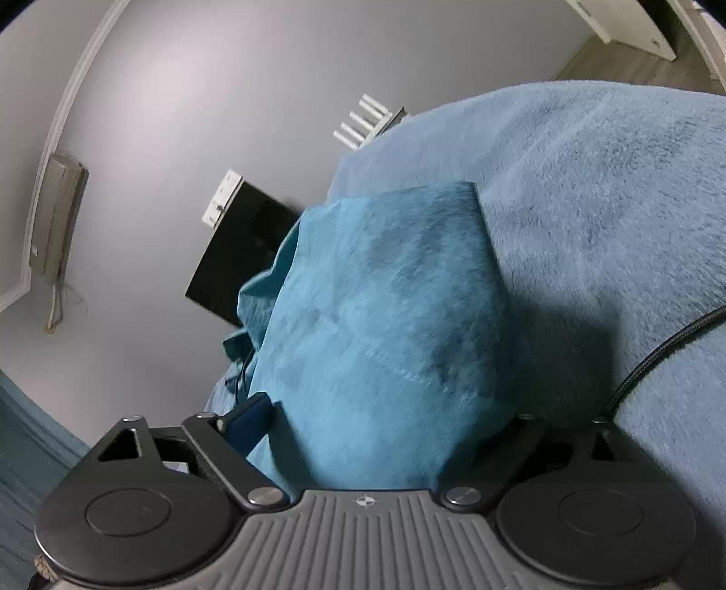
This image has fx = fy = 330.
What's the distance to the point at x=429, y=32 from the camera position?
about 123.7 centimeters
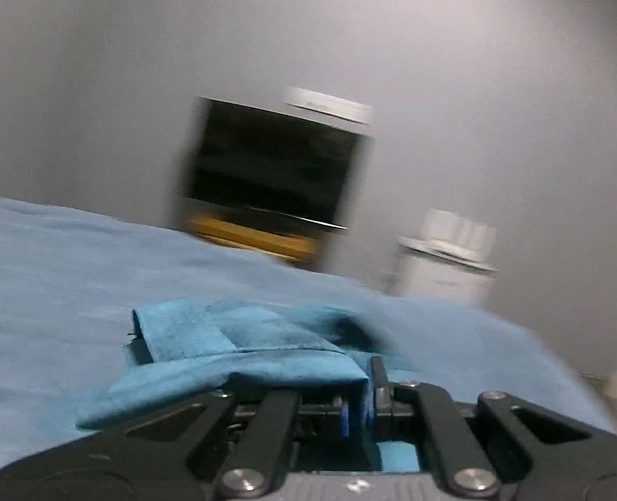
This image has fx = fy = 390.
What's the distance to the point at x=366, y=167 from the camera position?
about 177.8 centimeters
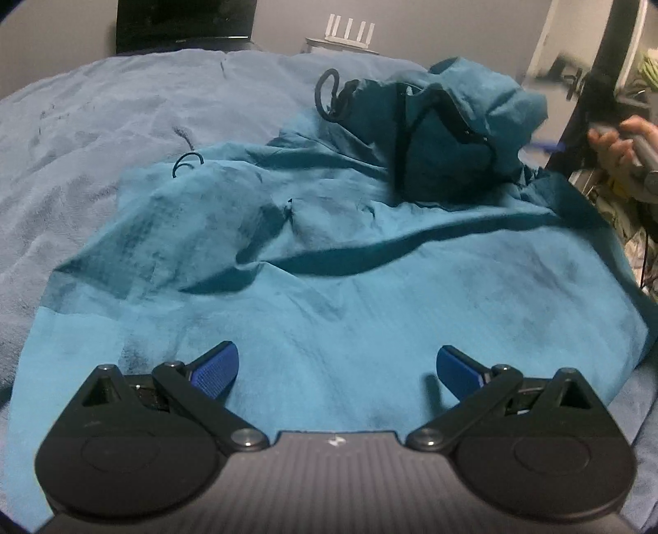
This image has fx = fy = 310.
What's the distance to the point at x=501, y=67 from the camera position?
about 167.0 centimeters
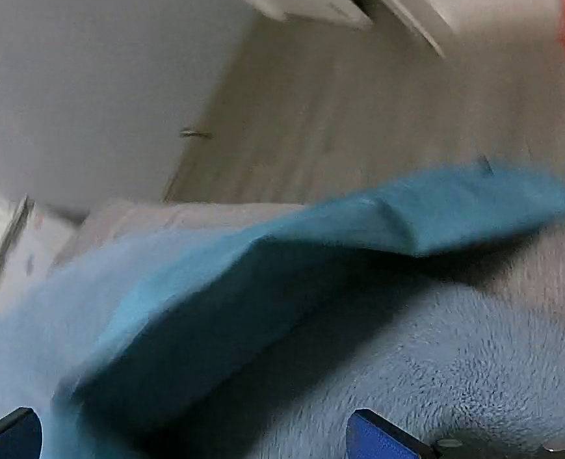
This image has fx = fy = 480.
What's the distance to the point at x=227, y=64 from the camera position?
about 210.8 centimeters
